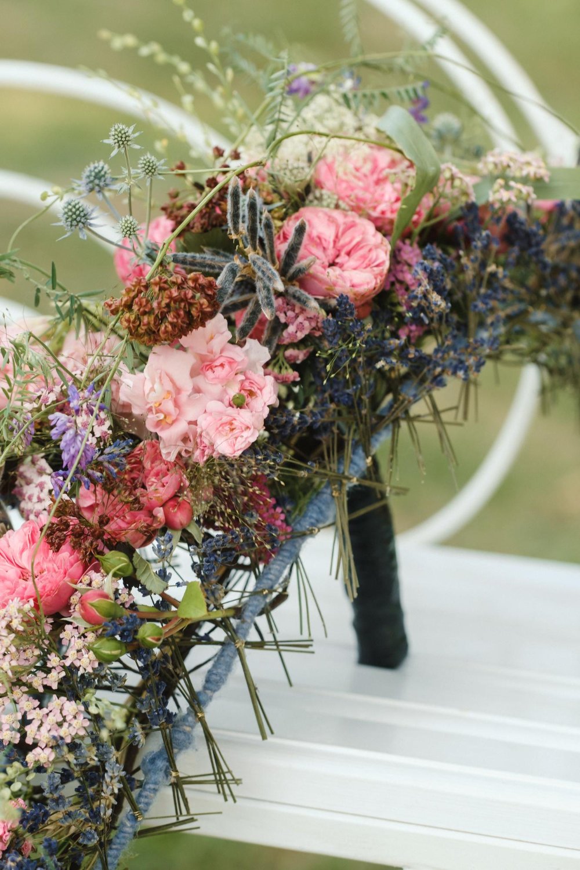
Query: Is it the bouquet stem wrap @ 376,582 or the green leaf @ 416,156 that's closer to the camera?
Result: It looks like the green leaf is nearer.
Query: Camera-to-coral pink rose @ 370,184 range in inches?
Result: It's 30.0 inches away.
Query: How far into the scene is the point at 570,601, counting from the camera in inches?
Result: Its depth is about 40.2 inches.
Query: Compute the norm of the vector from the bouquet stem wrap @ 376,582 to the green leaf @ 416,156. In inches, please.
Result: It's about 11.6 inches.
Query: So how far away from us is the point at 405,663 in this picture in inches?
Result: Approximately 35.3 inches.
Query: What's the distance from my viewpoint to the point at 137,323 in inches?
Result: Estimated at 24.9 inches.
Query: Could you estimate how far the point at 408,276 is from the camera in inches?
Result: Estimated at 29.2 inches.
